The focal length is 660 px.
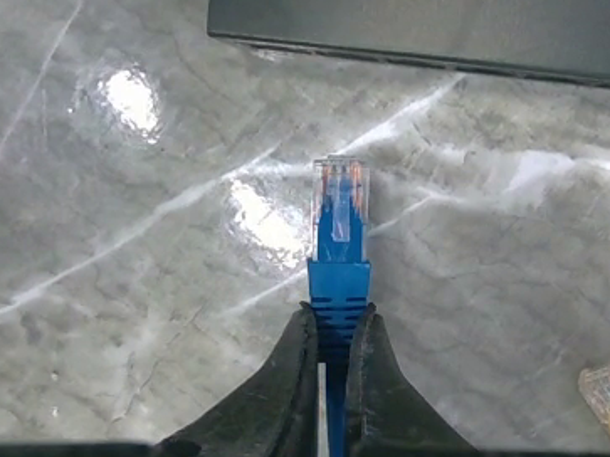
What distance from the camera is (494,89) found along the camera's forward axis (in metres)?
0.15

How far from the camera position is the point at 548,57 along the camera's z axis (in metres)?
0.12

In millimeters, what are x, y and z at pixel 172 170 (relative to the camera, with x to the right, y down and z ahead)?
(-32, -14, 166)

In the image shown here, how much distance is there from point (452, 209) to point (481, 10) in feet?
0.15

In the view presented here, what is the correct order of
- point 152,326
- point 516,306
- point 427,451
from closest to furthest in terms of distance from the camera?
point 427,451 < point 516,306 < point 152,326

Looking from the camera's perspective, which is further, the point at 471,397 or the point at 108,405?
the point at 108,405

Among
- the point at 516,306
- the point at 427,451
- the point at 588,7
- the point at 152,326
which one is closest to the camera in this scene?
the point at 427,451

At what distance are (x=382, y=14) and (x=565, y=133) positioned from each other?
0.167 feet

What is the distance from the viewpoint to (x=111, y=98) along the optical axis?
167 mm

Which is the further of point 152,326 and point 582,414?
point 152,326

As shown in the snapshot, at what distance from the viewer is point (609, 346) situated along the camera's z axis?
149 millimetres

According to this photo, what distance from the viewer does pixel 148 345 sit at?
17.5cm

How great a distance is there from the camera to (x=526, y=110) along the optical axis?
0.479 feet

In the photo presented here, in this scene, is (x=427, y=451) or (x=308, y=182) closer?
(x=427, y=451)

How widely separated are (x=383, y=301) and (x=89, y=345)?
7.9 centimetres

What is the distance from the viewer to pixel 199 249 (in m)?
0.17

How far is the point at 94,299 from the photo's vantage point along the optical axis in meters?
0.18

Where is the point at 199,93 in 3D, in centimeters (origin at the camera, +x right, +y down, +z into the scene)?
(-2.5, -3.2, 16.2)

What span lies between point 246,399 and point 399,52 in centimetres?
7.3

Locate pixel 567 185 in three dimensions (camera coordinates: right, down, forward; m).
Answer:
(0.060, -0.010, 0.146)

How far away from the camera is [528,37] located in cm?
12.2

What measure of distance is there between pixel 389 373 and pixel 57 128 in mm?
111
